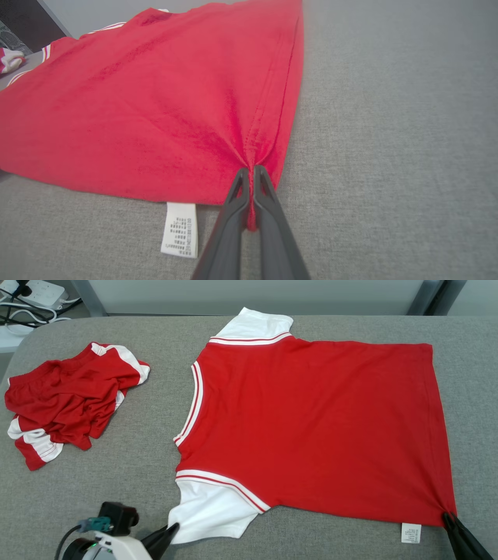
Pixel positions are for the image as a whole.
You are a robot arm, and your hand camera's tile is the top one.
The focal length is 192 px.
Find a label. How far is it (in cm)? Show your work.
Pixel: (179, 229)
Edges: (178, 255), (186, 203)
Span in pixels = sqrt((186 - 178)**2 + (255 - 203)**2) = 53 px
Physical span ~ 3.0 cm
Distance = focal length * physical span / span in pixels = 192 * 3.0 / 53 = 10.9 cm
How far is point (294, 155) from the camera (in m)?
0.126
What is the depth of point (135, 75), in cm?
20.4
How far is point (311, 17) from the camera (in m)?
0.227
